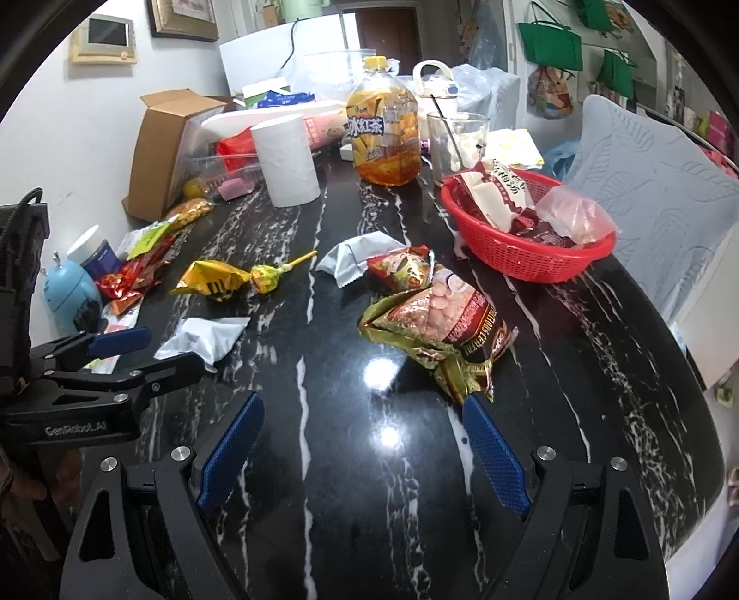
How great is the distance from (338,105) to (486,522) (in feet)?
1.76

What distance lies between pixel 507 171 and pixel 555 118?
1.93 meters

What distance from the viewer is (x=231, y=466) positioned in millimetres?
81

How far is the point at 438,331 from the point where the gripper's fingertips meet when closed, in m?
0.05

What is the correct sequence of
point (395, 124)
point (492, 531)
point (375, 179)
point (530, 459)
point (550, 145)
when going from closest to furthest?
point (530, 459) → point (492, 531) → point (395, 124) → point (375, 179) → point (550, 145)

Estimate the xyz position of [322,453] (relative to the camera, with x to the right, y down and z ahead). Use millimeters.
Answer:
(-25, 84, 158)

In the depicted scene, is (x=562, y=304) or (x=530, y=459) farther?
(x=562, y=304)

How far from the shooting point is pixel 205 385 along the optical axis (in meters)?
0.20

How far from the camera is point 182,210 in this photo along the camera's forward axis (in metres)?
0.41

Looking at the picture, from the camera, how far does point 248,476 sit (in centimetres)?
14.9

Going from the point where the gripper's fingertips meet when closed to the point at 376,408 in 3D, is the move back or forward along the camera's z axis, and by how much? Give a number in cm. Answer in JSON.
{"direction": "forward", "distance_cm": 4.5}

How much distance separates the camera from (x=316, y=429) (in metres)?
0.17

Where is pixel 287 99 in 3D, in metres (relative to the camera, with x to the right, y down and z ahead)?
(-0.171, -0.486, 0.487)

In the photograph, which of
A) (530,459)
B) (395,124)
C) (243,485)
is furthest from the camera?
(395,124)

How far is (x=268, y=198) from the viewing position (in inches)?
16.74

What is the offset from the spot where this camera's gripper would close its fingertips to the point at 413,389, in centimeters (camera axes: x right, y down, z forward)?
(3.1, 1.2, 5.0)

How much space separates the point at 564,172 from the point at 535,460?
1.68 m

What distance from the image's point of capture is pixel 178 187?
446mm

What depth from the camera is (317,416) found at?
6.88 inches

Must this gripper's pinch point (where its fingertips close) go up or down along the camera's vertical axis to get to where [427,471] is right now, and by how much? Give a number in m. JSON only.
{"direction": "down", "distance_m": 0.053}

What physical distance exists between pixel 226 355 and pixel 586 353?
0.960ft

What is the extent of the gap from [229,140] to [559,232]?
1.885ft

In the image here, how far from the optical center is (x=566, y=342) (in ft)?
0.60

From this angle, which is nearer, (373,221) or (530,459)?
(530,459)

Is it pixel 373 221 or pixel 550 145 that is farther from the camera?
pixel 550 145

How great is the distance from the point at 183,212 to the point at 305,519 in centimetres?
50.2

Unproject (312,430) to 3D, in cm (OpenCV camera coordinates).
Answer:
(-3.3, 7.3, 16.8)
